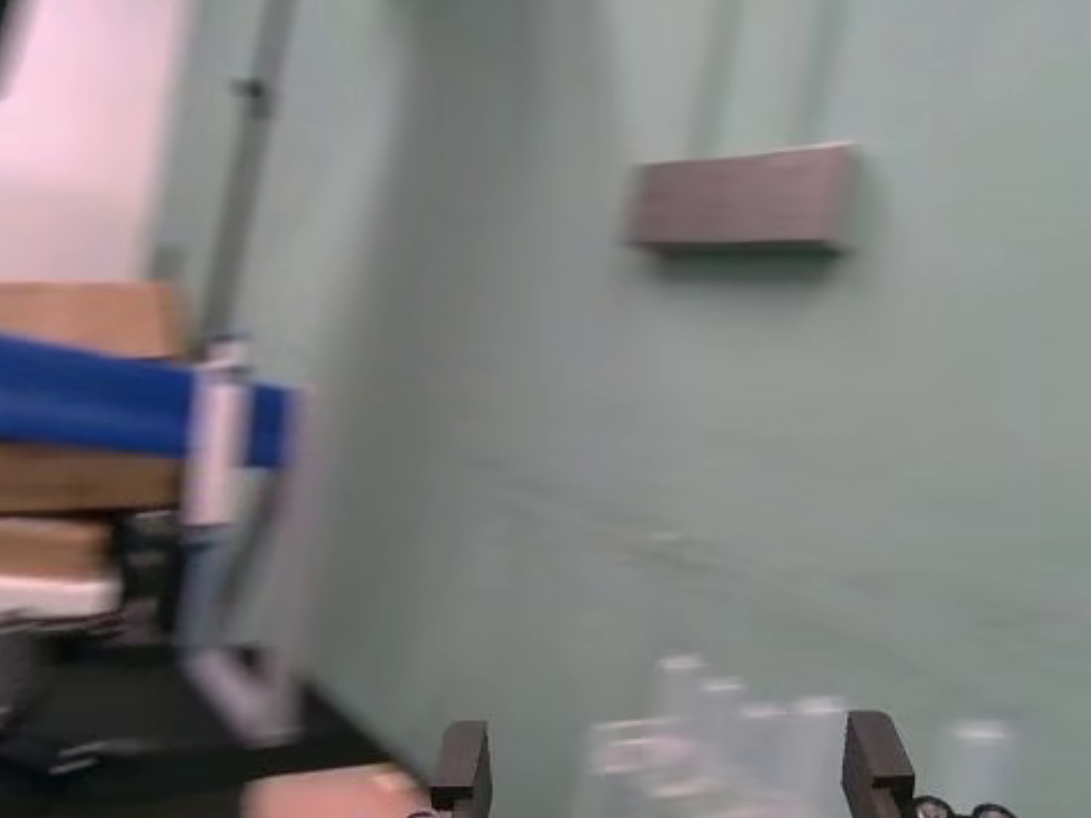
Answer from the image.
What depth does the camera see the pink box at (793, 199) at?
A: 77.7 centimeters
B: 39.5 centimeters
A
